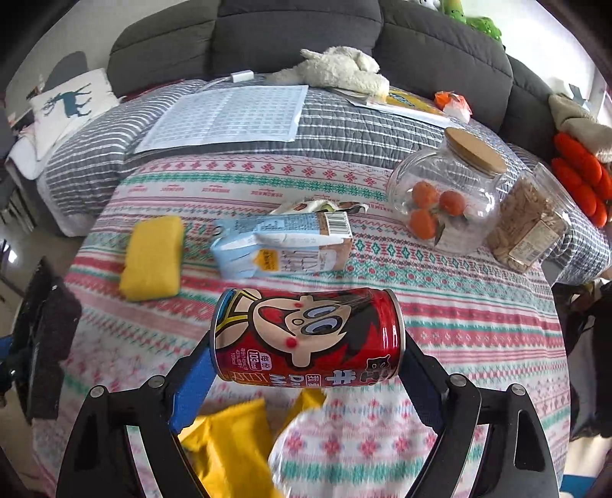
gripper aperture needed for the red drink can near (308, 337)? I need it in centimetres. The real-world width of the red drink can near (308, 337) is close to 4.3 cm.
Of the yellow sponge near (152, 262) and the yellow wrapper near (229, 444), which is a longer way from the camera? Of the yellow sponge near (152, 262) and the yellow wrapper near (229, 444), the camera is farther from the yellow sponge.
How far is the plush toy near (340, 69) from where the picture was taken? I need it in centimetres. Along the camera's viewing axis, the plush toy near (340, 69) is 37.4 cm out.
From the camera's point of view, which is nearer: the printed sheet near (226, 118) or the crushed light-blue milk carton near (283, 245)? Checking the printed sheet near (226, 118) against the crushed light-blue milk carton near (283, 245), the one with less depth is the crushed light-blue milk carton.
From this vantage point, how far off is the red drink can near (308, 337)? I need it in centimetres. The camera sees the red drink can near (308, 337) at a depth of 9.3 cm.
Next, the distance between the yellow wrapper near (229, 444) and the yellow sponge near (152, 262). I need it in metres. In the real scene, the yellow wrapper near (229, 444) and the yellow sponge near (152, 262) are separated by 0.167 m, point to point.
